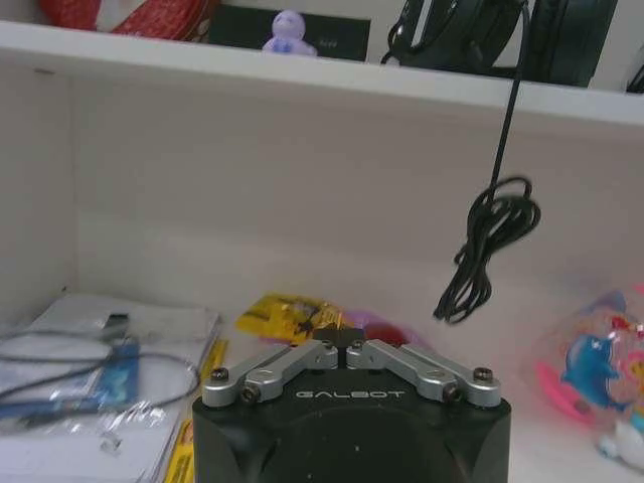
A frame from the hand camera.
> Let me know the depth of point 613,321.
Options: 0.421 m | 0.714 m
0.421 m
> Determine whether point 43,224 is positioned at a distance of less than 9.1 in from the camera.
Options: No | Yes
No
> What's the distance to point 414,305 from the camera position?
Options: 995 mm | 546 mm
546 mm
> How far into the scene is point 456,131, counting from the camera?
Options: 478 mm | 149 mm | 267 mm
478 mm
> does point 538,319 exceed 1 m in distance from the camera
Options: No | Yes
No
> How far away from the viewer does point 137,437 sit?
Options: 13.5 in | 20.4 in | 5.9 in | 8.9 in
13.5 in
